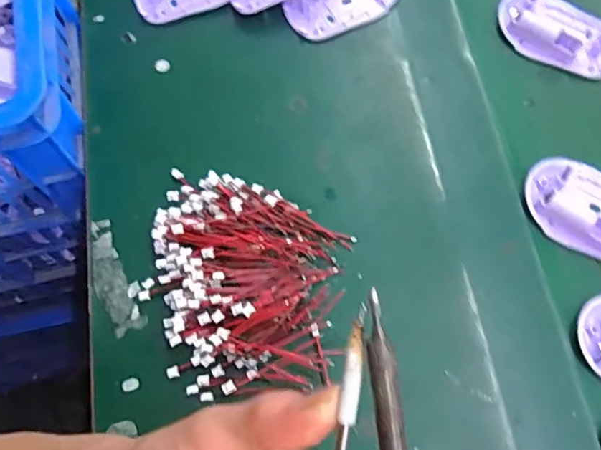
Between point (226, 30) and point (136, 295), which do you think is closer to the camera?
point (136, 295)

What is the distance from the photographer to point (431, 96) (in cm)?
41.9

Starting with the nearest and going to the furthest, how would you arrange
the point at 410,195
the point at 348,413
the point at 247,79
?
the point at 348,413, the point at 410,195, the point at 247,79

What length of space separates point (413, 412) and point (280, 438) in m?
0.194

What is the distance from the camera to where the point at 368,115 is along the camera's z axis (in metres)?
0.411

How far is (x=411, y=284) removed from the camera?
36.4 cm

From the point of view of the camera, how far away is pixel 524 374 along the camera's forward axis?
33.3cm

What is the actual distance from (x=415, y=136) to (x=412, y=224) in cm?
7.0

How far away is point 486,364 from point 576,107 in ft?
0.690

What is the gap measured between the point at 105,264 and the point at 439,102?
0.888 feet

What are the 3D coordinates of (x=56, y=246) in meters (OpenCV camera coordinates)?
(-0.236, 0.022, 0.534)

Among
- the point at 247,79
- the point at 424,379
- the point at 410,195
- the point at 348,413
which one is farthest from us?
the point at 247,79

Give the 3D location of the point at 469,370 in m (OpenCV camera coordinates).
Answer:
(0.106, 0.092, 0.338)

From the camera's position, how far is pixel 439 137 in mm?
402

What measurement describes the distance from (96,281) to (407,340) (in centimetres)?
21.4

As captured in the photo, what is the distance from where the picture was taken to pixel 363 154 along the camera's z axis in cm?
39.7

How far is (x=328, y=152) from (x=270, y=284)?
0.359ft

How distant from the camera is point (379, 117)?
1.340 ft

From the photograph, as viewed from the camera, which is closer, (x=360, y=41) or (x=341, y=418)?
(x=341, y=418)

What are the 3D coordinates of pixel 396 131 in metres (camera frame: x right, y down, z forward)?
(0.070, -0.068, 0.404)

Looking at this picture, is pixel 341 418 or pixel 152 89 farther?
pixel 152 89

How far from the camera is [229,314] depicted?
34.6cm

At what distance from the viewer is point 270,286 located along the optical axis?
35.6 centimetres
